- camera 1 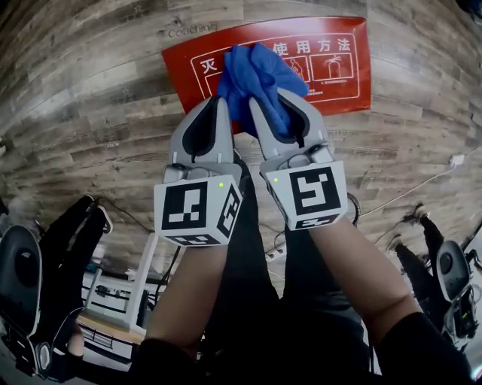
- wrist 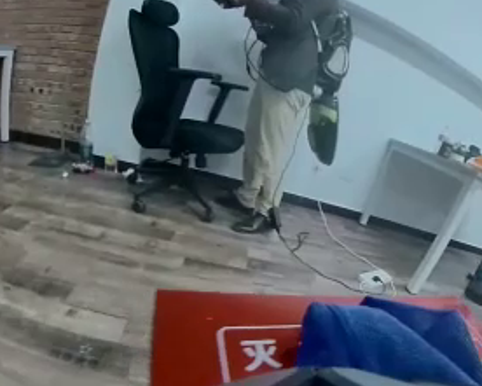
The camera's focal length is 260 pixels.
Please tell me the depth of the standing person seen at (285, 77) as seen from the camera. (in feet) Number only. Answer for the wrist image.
3.9
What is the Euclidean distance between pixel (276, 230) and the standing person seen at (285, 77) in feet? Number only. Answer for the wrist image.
2.6
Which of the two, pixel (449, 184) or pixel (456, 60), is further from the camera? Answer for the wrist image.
pixel (449, 184)
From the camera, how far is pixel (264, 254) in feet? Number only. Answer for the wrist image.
4.1
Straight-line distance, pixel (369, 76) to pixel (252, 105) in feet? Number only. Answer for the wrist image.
3.1
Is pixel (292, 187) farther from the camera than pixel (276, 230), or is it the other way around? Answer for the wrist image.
pixel (292, 187)
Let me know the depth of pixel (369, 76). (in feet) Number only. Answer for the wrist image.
5.4
